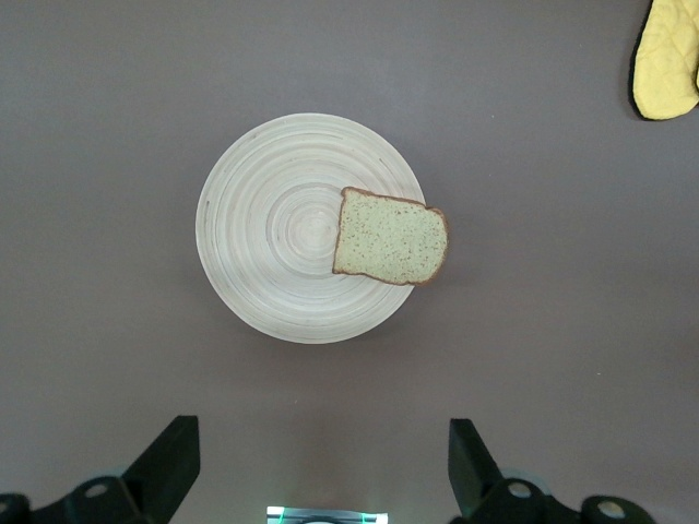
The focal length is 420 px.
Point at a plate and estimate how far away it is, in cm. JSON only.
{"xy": [268, 212], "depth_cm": 56.6}
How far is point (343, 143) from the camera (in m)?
0.531
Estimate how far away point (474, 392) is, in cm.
64.1
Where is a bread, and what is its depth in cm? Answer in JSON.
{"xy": [391, 239], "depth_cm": 53.8}
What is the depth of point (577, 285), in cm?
60.5
